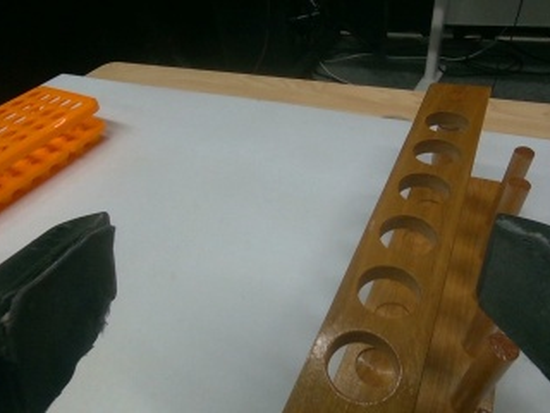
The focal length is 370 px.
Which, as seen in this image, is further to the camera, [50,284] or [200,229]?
[200,229]

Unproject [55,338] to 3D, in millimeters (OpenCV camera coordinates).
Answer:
(-39, 23, 64)

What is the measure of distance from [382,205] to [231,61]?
1.58 m

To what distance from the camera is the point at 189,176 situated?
352 mm

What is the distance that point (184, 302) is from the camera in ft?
0.82

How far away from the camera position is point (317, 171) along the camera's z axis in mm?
331

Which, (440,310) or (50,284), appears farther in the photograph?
(440,310)

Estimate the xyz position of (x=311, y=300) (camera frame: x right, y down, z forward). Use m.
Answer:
(0.023, 0.059, 0.237)

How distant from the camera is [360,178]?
31.6 centimetres

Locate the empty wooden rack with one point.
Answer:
(401, 284)

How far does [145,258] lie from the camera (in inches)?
11.11

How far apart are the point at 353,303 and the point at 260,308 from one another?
0.367ft

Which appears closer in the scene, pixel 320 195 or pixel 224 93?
pixel 320 195

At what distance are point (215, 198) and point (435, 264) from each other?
21.2 centimetres

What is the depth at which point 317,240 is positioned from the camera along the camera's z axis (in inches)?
10.74

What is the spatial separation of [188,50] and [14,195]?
140.9 centimetres

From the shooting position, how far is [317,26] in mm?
1844

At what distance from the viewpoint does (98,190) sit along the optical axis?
0.36 metres
